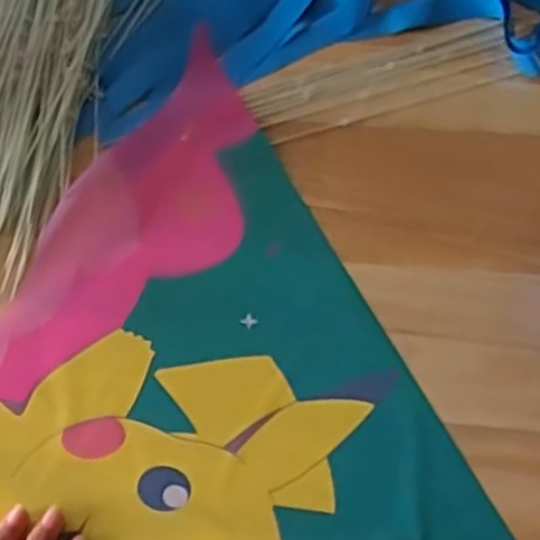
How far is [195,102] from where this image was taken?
2.488 feet

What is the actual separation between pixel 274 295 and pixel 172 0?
313 millimetres

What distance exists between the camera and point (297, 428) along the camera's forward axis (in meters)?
0.629

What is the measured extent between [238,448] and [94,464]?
0.105 meters

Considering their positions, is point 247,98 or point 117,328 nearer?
point 117,328

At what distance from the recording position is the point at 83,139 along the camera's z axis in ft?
2.372

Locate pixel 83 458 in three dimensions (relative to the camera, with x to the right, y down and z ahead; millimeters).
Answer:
(-134, 136, 596)

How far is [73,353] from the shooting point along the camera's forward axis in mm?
634

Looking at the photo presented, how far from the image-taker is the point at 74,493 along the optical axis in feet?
1.916

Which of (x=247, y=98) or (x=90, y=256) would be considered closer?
(x=90, y=256)

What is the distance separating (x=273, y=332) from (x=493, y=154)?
27.2 centimetres

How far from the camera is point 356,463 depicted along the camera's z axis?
2.047 ft

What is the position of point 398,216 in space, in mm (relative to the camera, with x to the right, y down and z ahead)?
(108, -44, 739)

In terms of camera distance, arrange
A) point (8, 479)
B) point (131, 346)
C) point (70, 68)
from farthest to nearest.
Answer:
point (70, 68) > point (131, 346) > point (8, 479)

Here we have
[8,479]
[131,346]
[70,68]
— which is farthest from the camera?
[70,68]

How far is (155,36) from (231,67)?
7.4 cm

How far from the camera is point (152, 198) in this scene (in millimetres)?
697

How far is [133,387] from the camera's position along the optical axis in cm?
62.9

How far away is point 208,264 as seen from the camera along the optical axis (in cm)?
68.5

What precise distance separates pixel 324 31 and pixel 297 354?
0.330 m

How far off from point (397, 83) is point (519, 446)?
13.76 inches

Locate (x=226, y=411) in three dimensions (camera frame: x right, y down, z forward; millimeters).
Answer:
(-33, 106, 627)
